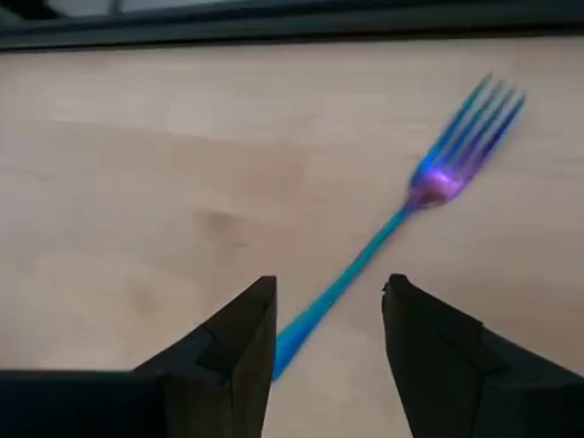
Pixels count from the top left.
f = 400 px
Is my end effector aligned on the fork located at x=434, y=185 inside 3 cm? no
